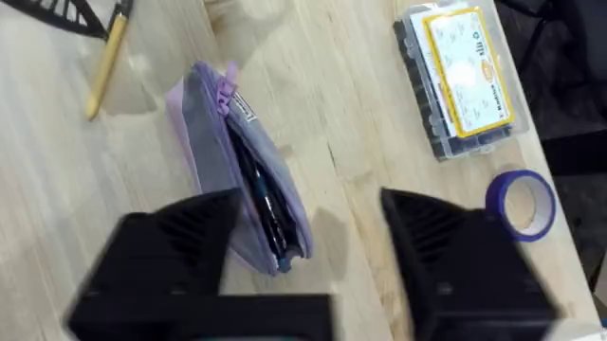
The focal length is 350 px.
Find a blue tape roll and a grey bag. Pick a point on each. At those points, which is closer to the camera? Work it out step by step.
Blue tape roll: pixel (527, 235), depth ≈ 46.8 cm
Grey bag: pixel (234, 160), depth ≈ 30.5 cm
Comparison: 30.5 < 46.8
Closer: grey bag
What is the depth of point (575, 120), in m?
1.61
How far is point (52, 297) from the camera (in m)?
0.34
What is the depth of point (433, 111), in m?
0.44
